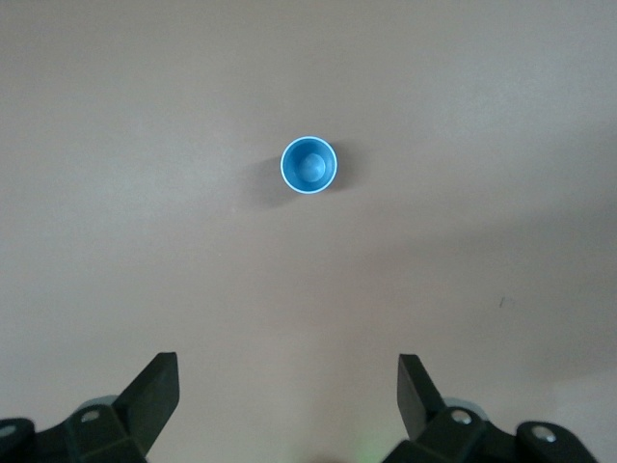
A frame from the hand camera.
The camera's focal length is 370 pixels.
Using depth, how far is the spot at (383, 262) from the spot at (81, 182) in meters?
0.527 m.
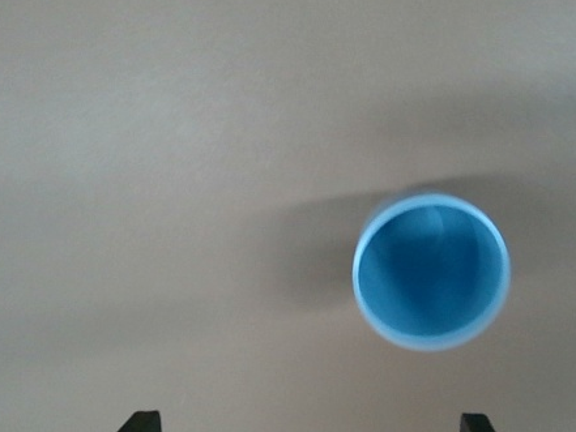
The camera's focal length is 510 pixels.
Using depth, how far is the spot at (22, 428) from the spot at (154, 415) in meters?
0.315 m.
